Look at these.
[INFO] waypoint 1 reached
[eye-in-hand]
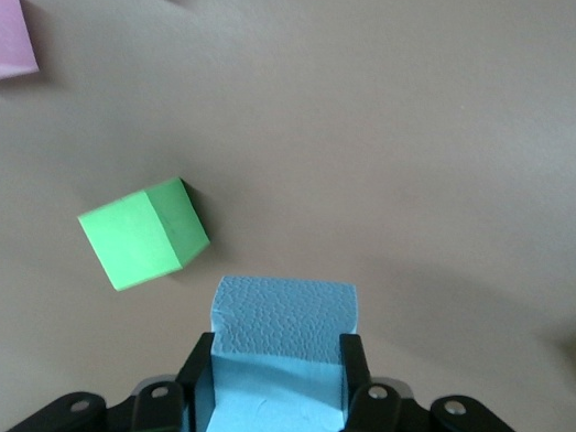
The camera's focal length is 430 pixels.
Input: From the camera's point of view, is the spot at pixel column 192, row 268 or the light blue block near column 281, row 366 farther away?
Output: the spot at pixel column 192, row 268
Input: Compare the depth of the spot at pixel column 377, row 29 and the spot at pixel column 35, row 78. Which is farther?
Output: the spot at pixel column 35, row 78
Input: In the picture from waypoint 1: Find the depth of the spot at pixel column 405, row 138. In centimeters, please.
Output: 32.1 cm
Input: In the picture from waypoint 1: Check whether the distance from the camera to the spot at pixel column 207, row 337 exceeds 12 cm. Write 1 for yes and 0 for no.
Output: 1
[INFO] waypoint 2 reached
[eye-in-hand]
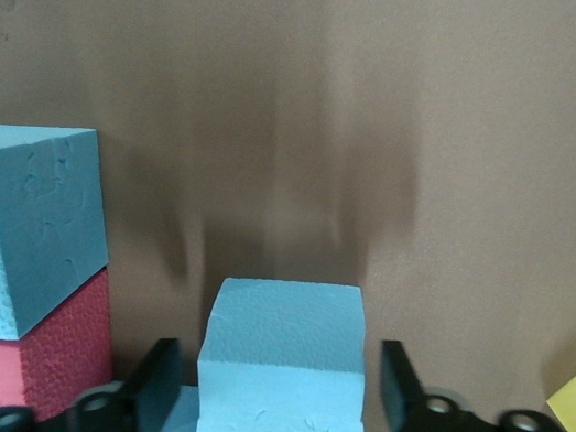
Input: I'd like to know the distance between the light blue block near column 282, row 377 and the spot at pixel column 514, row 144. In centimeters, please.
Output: 12.5 cm
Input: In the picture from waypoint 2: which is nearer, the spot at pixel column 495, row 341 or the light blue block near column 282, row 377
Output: the light blue block near column 282, row 377
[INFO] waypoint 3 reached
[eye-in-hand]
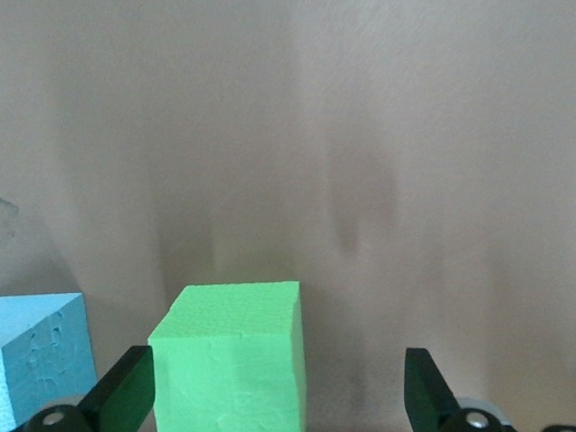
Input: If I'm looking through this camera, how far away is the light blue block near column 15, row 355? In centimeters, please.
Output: 18.3 cm
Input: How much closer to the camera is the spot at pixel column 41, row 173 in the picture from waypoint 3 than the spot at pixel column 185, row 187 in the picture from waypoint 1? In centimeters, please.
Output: 14.4 cm
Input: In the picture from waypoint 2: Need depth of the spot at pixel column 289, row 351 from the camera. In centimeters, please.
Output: 13.7 cm
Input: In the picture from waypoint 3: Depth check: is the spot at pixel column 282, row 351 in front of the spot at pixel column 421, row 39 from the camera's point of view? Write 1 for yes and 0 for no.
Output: 1
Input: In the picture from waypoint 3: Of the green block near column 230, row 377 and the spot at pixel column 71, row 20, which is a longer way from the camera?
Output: the spot at pixel column 71, row 20
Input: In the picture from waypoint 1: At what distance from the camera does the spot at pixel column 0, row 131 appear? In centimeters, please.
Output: 38.4 cm
